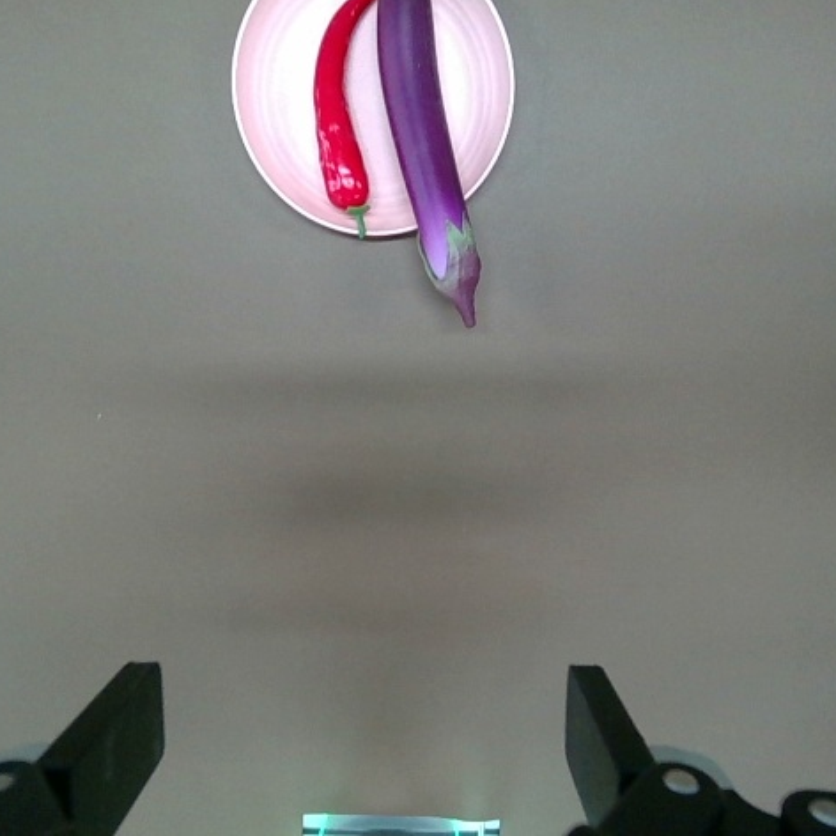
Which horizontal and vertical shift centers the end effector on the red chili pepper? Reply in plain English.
I'd say 4.0 centimetres left and 22.0 centimetres up.

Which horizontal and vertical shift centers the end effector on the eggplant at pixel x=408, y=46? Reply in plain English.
I'd say 0.8 centimetres right and 27.8 centimetres up.

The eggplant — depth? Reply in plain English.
Estimated at 44.4 centimetres.

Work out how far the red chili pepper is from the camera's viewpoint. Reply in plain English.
Estimated at 48.4 centimetres.

